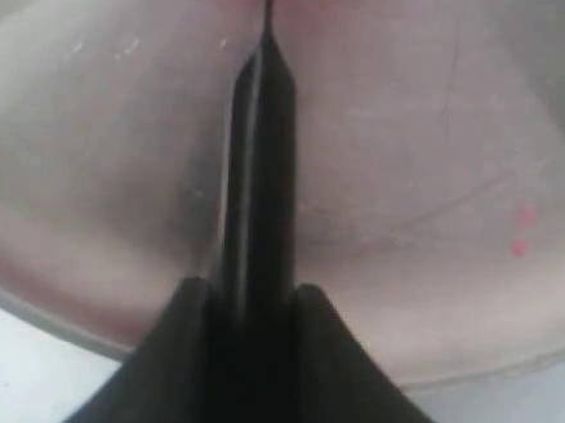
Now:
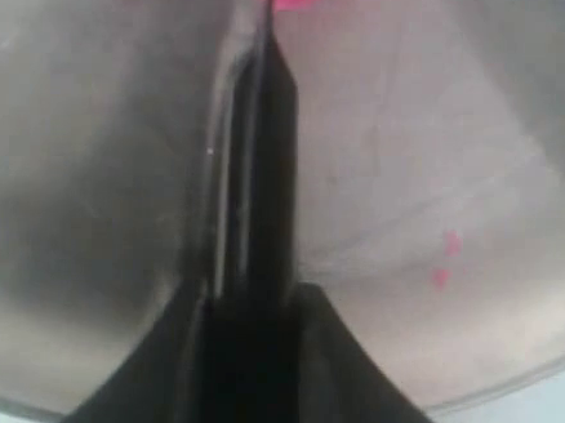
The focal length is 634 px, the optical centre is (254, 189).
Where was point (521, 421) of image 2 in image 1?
out of view
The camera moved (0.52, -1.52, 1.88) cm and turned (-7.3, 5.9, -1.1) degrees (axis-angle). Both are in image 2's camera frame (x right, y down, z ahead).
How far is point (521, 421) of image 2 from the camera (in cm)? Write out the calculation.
In image 1: out of view, so can't triangulate
Estimated depth ≈ 15.0 cm
